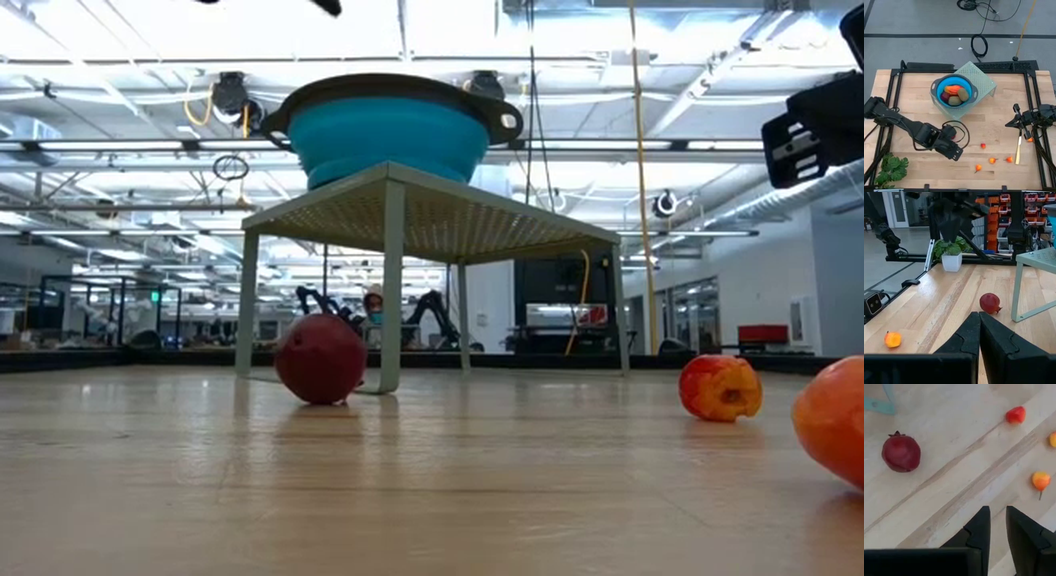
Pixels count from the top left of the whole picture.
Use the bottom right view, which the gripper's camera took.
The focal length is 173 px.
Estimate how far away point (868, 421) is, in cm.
23.7
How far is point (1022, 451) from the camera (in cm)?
31.7
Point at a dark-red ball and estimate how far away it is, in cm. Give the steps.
Location: (901, 451)
Opposite edges: (893, 470), (910, 436)
Span in pixels = sqrt((910 - 893)**2 + (470 - 436)**2) = 38 px
Real span ~ 4.8 cm
Depth = focal length * real span / span in pixels = 173 * 4.8 / 38 = 21.9 cm
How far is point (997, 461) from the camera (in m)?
0.302
